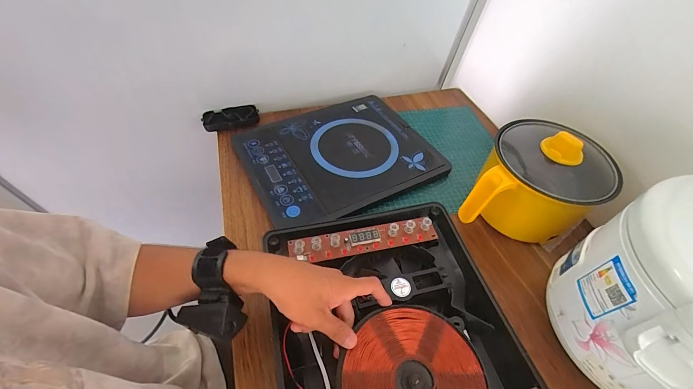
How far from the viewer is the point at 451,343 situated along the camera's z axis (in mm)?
352

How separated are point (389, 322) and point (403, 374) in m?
0.05

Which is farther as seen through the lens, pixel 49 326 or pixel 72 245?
pixel 72 245

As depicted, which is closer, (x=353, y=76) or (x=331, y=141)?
(x=331, y=141)

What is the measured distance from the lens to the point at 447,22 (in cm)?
70.2

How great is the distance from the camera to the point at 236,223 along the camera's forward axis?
0.52 metres

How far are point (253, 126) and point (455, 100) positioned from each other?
1.761ft

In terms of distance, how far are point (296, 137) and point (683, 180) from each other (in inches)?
22.02

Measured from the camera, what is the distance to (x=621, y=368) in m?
0.32

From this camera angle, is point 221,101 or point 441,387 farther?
point 221,101

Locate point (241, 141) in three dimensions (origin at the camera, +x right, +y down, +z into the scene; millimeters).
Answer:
(-212, -107, 627)

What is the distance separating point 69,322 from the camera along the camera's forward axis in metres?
0.27

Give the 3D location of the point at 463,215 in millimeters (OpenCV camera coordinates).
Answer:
(186, 34, 493)

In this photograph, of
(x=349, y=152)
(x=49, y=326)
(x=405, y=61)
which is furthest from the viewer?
(x=405, y=61)

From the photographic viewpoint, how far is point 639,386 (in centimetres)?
31.6

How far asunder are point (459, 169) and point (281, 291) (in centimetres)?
44.9

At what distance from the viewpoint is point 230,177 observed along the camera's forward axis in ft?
1.90

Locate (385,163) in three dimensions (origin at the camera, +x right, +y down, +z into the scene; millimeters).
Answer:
(72, -57, 581)

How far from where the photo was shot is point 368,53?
0.72 meters

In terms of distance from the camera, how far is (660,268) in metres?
0.27

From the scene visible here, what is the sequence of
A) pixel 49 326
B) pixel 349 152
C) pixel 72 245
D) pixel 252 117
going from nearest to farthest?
pixel 49 326 → pixel 72 245 → pixel 349 152 → pixel 252 117

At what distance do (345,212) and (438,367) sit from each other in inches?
10.15

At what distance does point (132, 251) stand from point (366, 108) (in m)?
0.53
